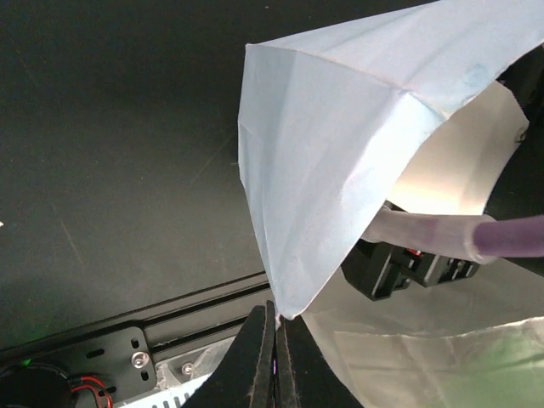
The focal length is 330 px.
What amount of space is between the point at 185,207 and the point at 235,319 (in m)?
0.13

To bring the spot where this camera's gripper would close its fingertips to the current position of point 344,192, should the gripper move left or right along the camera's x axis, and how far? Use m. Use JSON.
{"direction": "right", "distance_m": 0.017}

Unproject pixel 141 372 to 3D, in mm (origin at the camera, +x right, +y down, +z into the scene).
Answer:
(-128, 162, 323)

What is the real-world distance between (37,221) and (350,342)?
13.57 inches

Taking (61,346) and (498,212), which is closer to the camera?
(498,212)

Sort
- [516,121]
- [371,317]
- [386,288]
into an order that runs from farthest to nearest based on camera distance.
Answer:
[371,317] > [386,288] > [516,121]

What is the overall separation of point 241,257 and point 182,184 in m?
0.10

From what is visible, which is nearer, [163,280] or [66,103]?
[66,103]

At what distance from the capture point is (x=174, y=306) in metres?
0.33

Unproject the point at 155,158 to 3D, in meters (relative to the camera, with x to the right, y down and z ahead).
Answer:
(-0.112, -0.045, 0.317)

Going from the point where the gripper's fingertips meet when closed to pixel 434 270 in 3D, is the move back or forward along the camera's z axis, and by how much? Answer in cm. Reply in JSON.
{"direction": "forward", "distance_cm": 4.6}

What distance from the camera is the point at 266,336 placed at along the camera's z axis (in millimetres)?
72

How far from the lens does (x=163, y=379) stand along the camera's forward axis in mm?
336

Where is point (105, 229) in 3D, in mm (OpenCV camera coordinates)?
(-156, 21, 309)

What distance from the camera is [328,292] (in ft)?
1.26

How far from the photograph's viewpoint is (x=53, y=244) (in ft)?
0.97

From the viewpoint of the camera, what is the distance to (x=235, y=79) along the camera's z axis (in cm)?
33.2

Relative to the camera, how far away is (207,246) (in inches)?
13.35

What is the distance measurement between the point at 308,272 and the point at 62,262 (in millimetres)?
295

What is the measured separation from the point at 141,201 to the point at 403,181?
26.6 cm

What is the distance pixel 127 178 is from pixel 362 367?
0.32 metres

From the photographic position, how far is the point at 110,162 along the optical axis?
0.30m

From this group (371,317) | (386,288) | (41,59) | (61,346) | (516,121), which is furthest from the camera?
(371,317)

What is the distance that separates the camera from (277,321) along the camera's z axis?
82mm

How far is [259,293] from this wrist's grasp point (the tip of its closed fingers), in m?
0.27

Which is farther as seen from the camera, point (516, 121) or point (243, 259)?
point (243, 259)

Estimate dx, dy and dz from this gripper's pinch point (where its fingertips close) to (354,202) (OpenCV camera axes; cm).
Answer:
(1.9, -3.4, -1.6)
